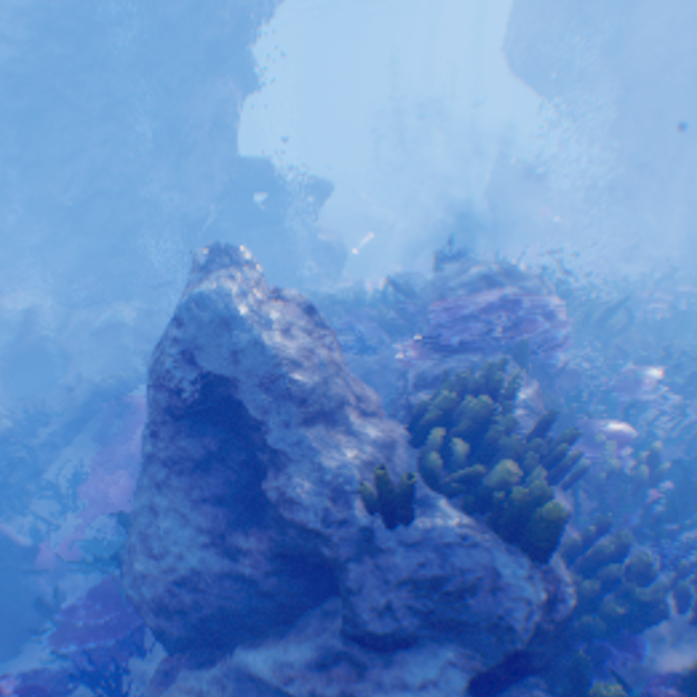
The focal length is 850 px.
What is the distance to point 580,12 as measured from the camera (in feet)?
91.7

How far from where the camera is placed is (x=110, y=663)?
31.0 feet

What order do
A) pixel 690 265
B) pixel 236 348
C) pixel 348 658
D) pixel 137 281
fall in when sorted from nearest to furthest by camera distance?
pixel 348 658
pixel 236 348
pixel 137 281
pixel 690 265

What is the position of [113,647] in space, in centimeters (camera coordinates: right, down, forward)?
(-290, 367, 986)

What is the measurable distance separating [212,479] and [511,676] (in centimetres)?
316

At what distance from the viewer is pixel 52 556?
14529mm

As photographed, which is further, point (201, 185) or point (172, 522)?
point (201, 185)

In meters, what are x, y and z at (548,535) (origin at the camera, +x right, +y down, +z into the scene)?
(1.45, 1.45, 6.74)

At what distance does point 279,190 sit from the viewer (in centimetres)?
2626

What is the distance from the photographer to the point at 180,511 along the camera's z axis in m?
8.08

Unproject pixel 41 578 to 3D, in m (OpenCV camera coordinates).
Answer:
(-5.09, 3.80, 13.20)

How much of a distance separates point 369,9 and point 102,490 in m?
53.9

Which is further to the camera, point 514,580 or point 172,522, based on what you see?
point 172,522

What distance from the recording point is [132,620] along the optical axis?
9885mm

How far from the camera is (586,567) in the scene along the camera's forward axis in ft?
28.5

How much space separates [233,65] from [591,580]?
20863mm

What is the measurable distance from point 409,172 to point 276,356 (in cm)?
4300

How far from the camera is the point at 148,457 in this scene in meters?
8.82

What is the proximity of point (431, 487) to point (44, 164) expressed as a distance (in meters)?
19.2

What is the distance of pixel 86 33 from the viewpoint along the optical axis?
74.4 ft

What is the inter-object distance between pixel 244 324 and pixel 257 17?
56.1 feet

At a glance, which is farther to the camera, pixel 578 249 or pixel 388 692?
pixel 578 249

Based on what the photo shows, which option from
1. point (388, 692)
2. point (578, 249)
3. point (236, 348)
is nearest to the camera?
point (388, 692)
